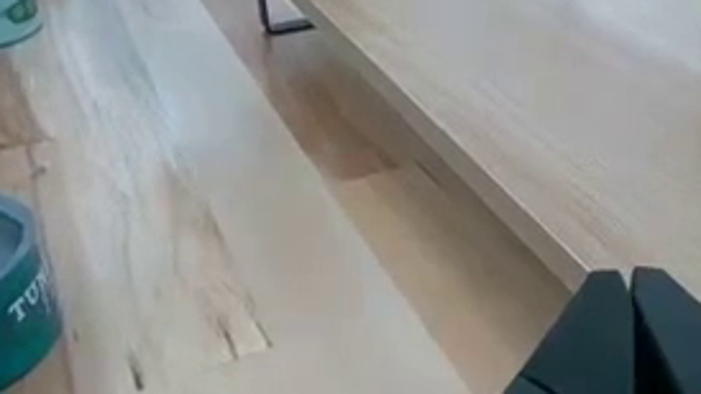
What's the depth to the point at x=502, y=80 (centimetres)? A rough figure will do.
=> It's roughly 32 cm from the lens.
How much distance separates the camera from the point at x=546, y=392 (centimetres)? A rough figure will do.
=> 7 cm.
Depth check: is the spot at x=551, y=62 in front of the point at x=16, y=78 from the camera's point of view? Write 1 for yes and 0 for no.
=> 1
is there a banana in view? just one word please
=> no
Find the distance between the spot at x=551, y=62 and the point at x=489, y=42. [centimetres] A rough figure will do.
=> I'd say 3 cm.
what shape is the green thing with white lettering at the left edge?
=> round, like a short cylinder
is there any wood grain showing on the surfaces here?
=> yes, there is
